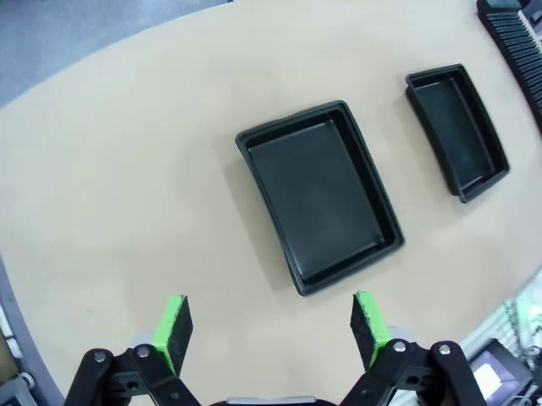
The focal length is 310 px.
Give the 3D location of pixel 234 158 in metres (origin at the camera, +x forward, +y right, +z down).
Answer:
(0.343, -0.043, -0.056)

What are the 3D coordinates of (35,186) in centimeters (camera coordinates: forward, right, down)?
(30.4, -30.0, -2.6)

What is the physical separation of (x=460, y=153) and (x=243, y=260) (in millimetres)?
348

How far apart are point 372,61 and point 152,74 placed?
29.8 centimetres

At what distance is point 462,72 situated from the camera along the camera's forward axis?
37.8 centimetres

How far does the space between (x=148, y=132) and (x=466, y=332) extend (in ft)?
1.727

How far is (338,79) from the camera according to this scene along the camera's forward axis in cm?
37.1

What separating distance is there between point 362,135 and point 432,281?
218mm

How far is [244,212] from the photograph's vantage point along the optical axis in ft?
1.115

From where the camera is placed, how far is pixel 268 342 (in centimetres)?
33.1

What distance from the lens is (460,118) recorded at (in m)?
0.396

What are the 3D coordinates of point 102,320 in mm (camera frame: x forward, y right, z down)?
(304, -199, 135)

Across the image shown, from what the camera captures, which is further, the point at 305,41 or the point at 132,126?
the point at 305,41

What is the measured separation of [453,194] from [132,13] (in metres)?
1.620

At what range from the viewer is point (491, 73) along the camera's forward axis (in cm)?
42.2

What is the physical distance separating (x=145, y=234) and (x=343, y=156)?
251mm

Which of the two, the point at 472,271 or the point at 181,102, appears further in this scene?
the point at 472,271

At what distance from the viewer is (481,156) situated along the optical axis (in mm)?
396

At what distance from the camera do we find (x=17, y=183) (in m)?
0.300

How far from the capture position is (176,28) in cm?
34.8

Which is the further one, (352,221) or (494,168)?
(494,168)
